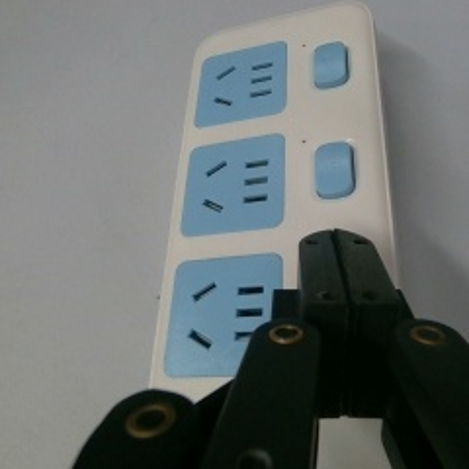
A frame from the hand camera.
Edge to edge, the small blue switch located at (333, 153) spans one centimetre.
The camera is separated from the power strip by thirteen centimetres.
